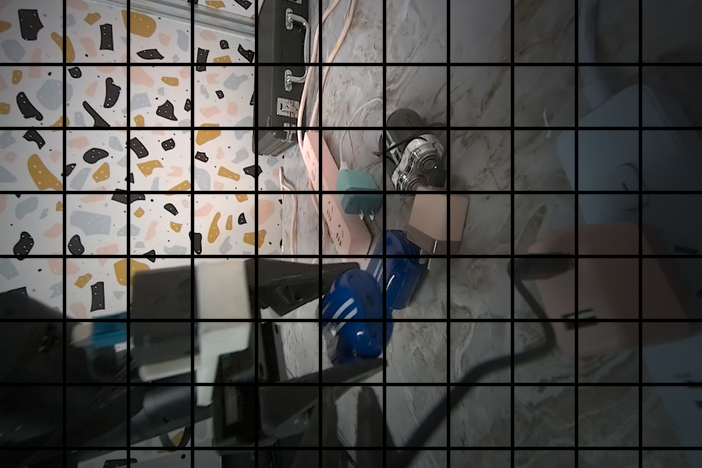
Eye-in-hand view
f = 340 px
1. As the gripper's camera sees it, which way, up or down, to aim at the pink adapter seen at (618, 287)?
Nudge it up.
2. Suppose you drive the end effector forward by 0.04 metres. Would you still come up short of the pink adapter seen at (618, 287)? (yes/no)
no
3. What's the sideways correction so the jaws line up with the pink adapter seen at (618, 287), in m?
Something like 0.089 metres right.
